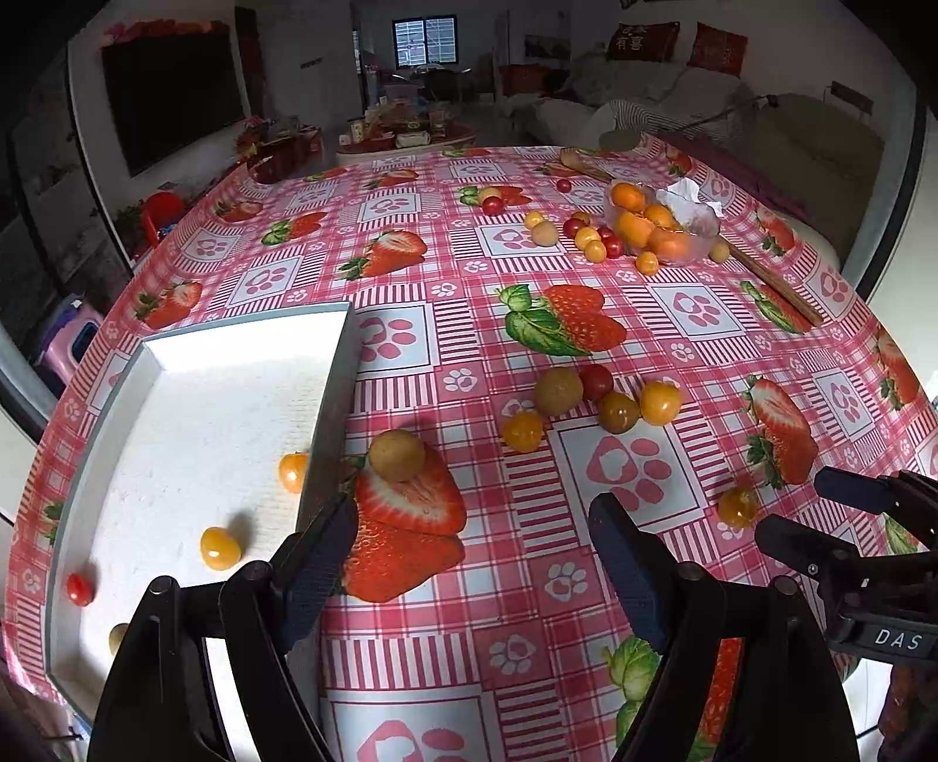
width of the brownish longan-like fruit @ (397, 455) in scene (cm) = 2.8
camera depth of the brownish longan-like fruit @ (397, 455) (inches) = 6.4
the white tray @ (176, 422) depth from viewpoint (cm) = 19.5
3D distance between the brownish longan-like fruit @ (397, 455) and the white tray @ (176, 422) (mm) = 181
